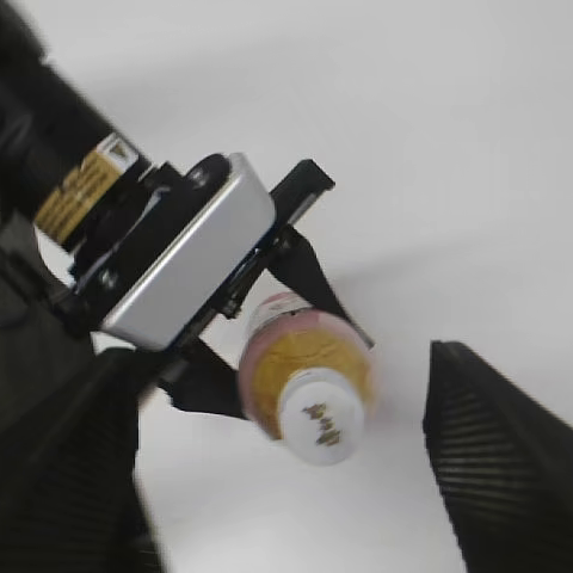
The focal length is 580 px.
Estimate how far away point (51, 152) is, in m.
0.229
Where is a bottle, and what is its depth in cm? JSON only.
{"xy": [305, 379], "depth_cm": 20.4}
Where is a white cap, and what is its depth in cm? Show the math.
Position in the image: (320, 405)
Edge pixels: (322, 368), (322, 464)
Size in pixels = 464 - 368 = 96 px
Actual size ≈ 3.2 cm
Distance from the camera = focal length * actual size / size in pixels = 580 * 3.2 / 96 = 19.3 cm
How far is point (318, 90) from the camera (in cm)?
56.0
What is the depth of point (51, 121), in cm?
23.1
